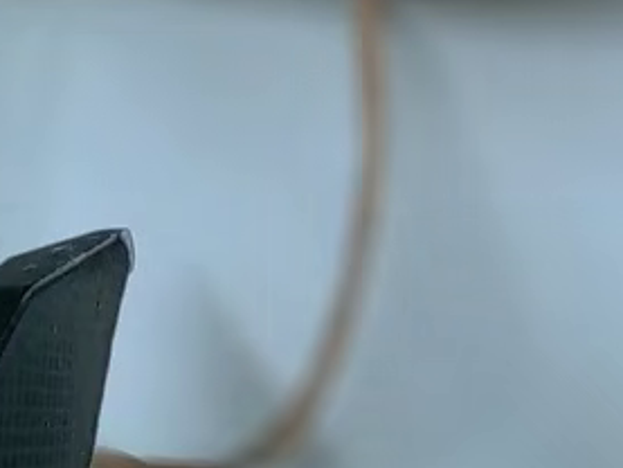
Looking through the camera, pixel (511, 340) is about 13cm away.
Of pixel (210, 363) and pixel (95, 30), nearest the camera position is pixel (210, 363).
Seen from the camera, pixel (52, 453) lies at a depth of 8cm.
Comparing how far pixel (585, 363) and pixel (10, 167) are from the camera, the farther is pixel (10, 167).
